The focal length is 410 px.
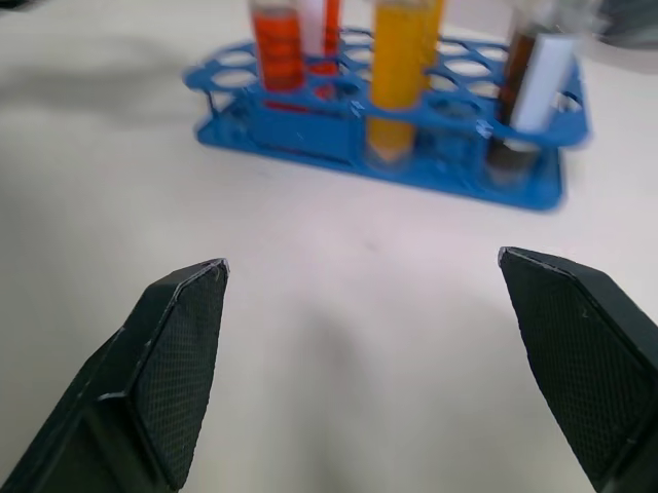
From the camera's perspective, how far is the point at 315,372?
0.151m

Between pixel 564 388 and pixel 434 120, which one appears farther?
pixel 434 120

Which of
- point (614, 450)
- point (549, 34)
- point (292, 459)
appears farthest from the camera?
point (549, 34)

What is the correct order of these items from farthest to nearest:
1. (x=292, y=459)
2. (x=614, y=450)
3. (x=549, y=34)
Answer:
(x=549, y=34) → (x=292, y=459) → (x=614, y=450)

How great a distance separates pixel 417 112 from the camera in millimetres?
233

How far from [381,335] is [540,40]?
15.8cm

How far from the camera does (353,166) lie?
25.4 centimetres

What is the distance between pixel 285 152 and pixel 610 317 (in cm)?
22.7

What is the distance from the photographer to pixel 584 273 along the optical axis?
0.074 m

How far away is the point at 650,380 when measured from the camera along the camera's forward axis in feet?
0.186

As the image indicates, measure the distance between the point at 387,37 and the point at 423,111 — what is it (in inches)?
1.78

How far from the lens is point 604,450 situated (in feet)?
0.212

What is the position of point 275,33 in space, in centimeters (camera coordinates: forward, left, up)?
(22.7, 2.6, 11.9)

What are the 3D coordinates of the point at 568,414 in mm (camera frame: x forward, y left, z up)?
(73, -45, -31)

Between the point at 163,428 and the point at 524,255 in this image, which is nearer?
the point at 163,428

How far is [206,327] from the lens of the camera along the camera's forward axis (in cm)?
8.5

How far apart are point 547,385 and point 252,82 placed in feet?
0.776

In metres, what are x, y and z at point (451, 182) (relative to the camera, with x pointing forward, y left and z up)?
(0.239, -0.076, 0.037)

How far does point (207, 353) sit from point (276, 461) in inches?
2.59

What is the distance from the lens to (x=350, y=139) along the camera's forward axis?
0.251 meters

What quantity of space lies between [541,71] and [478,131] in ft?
0.132

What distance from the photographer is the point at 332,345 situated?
6.25 inches

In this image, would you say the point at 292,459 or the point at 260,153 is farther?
the point at 260,153
